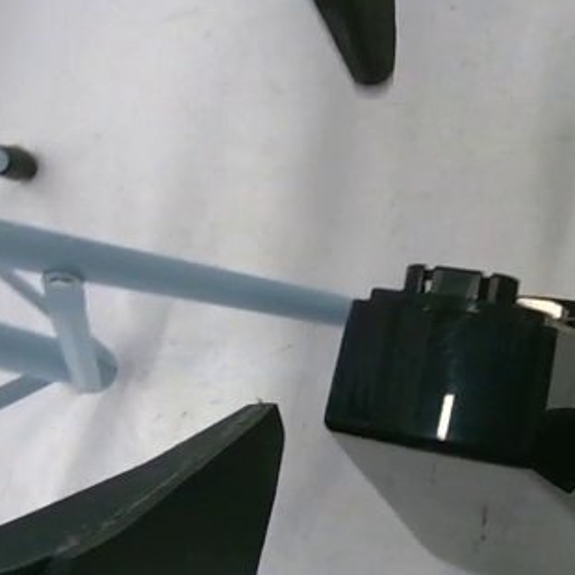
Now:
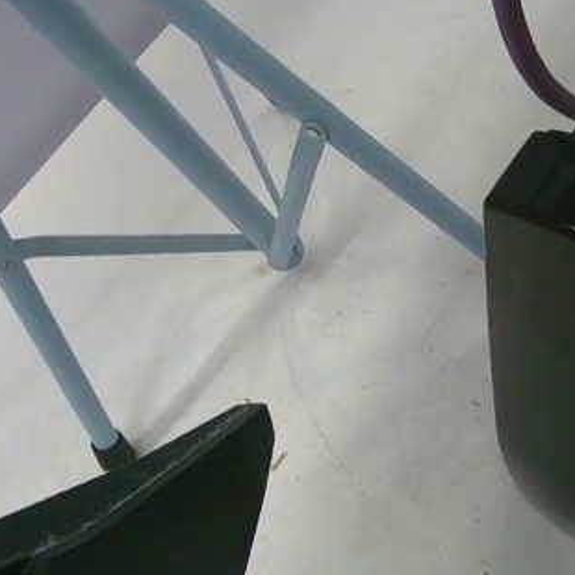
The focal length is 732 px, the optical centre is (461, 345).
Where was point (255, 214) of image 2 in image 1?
[31, 350]
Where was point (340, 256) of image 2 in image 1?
[162, 345]
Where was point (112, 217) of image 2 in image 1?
out of view
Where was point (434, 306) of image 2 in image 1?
[291, 374]
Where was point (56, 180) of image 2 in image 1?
out of view
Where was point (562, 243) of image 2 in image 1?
[449, 461]
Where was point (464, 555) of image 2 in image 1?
out of view
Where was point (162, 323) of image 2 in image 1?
out of view
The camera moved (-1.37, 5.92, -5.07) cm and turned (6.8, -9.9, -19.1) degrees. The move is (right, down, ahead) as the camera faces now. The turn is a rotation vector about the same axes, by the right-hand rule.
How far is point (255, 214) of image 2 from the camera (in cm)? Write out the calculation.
Match in image 1: (31, 350)
Lens distortion: too large to triangulate
Depth by eye ≈ 38.3 cm
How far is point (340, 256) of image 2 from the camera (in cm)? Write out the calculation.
Match in image 1: (162, 345)
Lens distortion: small
With the camera's turn undone = (162, 345) rotated by (-6.8, 9.9, 19.1) degrees = (301, 356)
Disparity in y = 356 − 256 = 100 px
Pixels from centre = 356 − 345 = 11 px
Depth = (focal length × move down − pixels from centre × move ahead) / disparity = (732 × 5.92 − 11 × (-5.07)) / 100 = (4333.44 − (-55.77)) / 100 = 4389.21 / 100 = 43.9 cm
